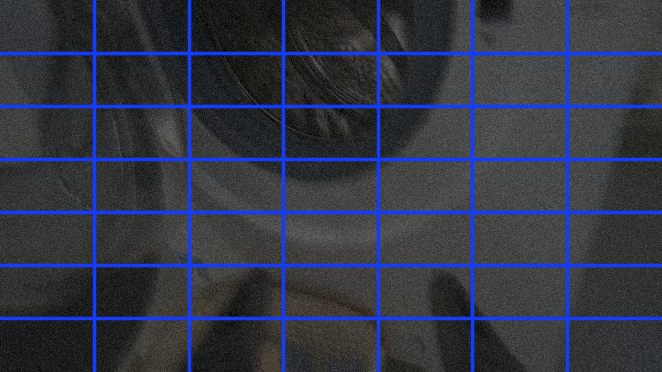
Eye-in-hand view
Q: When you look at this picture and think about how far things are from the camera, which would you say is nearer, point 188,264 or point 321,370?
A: point 321,370
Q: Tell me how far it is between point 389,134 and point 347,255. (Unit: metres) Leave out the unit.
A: 0.160
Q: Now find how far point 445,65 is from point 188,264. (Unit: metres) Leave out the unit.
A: 0.517
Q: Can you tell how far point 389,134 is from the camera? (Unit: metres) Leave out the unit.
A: 0.376
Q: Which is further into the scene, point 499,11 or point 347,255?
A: point 347,255
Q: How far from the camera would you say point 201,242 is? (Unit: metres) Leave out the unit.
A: 0.602
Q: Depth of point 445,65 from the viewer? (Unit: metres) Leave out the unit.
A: 0.324
